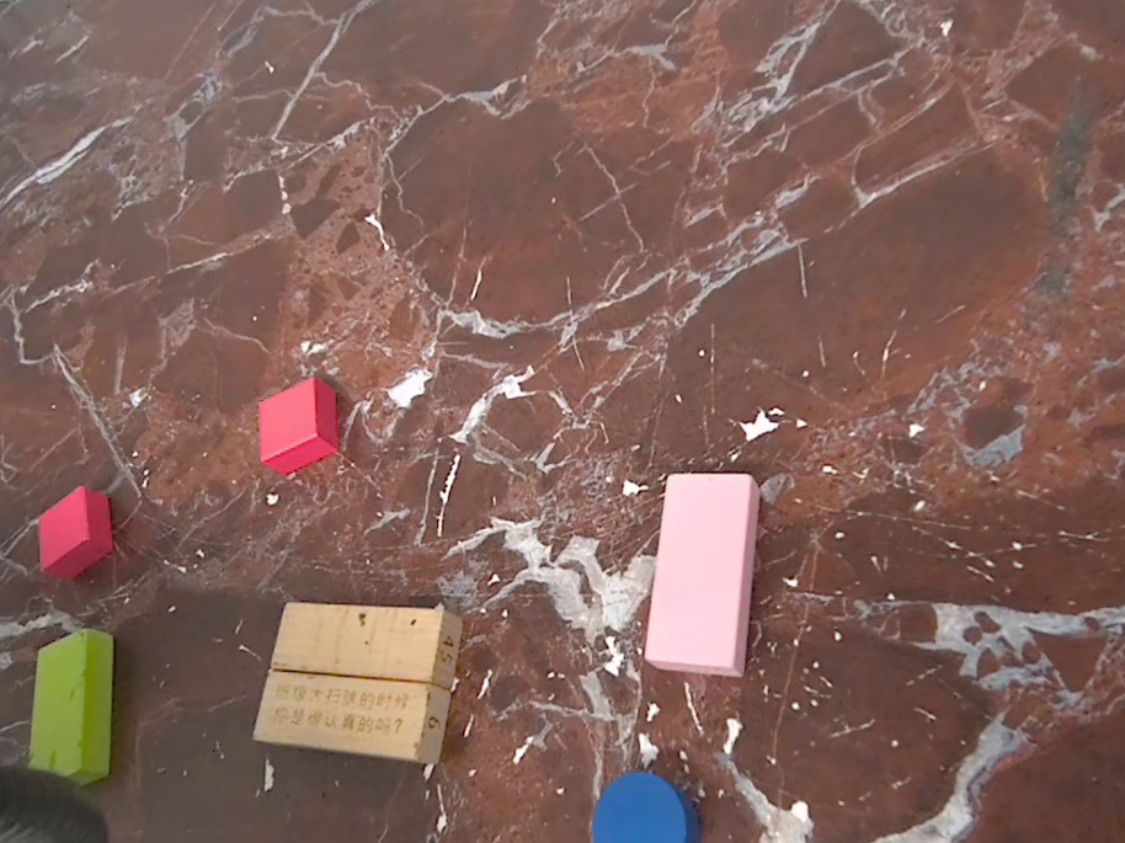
I'd like the distance from the camera to the tan bar @ column 356, row 715.
(A) 11.8 inches
(B) 6.1 inches
=> A
What depth would a depth sensor at the camera report for the pale pink bar @ column 709, row 500?
(A) 23.8 inches
(B) 10.8 inches
(C) 4.9 inches
=> B
How long is the pale pink bar @ column 709, row 500 in actual size?
(A) 2.4 inches
(B) 1.5 inches
=> A
which one closer to camera, the lime-green bar @ column 78, row 660 or the blue disc?
(A) the blue disc
(B) the lime-green bar
=> A
Tell me the width of the pale pink bar @ column 709, row 500 in the real world.
(A) 2.4 inches
(B) 4.7 inches
(C) 1.2 inches
=> C
